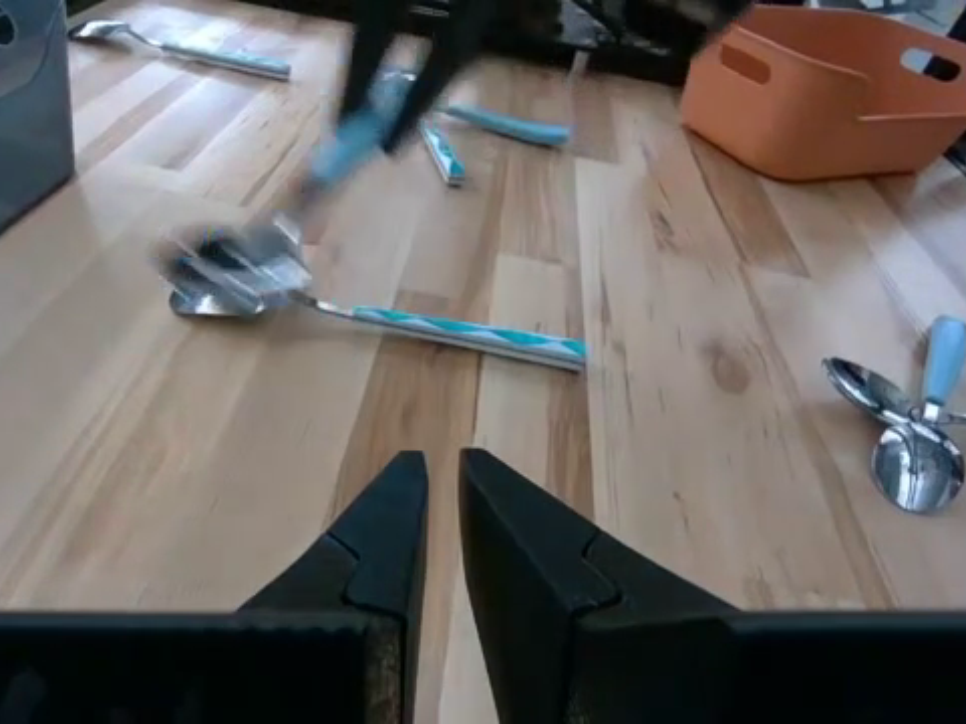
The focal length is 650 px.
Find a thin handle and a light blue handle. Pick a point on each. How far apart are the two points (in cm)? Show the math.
Thin handle: at (526, 344), depth ≈ 27.1 cm
Light blue handle: at (950, 330), depth ≈ 31.5 cm
Offset in the image plane ≈ 21.8 cm
Depth offset = 31.5 − 27.1 = 4.4 cm
Straight-line distance = √(offset in the image plane² + depth offset²) = √(21.8² + 4.4²) = 22.2 cm
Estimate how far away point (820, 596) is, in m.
0.21
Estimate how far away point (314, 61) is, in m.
0.51
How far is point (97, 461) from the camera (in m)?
0.21
